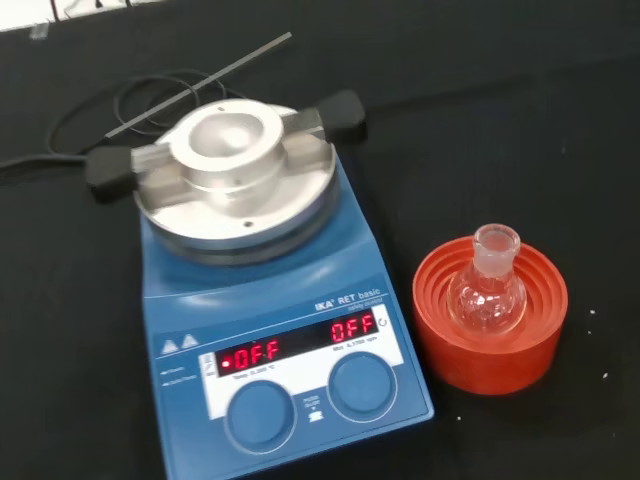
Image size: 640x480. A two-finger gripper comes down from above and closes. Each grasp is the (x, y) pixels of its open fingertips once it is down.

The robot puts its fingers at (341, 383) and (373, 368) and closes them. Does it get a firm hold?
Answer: No

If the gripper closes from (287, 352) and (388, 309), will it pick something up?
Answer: No

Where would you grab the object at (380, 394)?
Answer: [[318, 383], [408, 390]]

